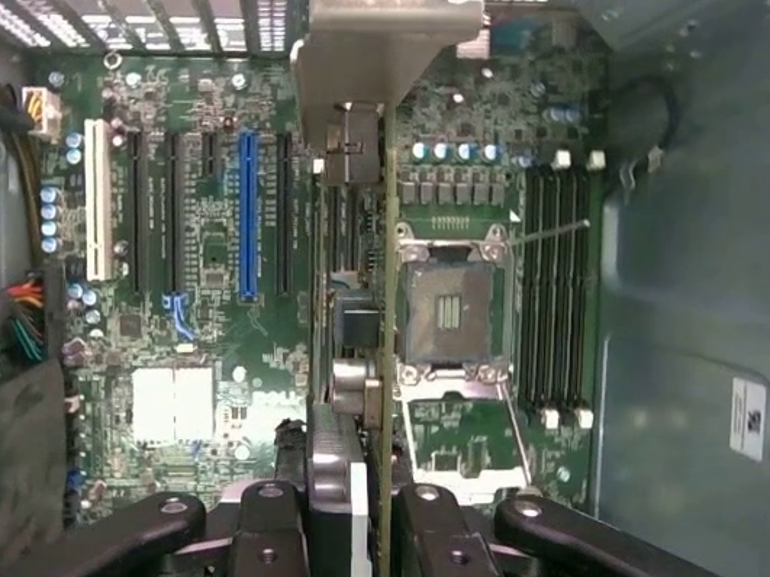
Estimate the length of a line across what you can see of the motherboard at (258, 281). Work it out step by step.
Physical span: about 30.4 cm
Edge pixels: (68, 288), (597, 271)
Span in the image = sqrt((597 - 68)^2 + (288 - 271)^2) = 529 px
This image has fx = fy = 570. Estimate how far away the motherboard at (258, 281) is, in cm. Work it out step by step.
Distance = focal length * physical span / span in the image = 570 * 30.4 / 529 = 32.8 cm
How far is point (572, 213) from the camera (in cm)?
33.0
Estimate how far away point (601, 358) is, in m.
0.33
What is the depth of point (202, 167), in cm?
31.5
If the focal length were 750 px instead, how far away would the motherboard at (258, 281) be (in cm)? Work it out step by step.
Distance = focal length * physical span / span in the image = 750 * 30.4 / 529 = 43.1 cm
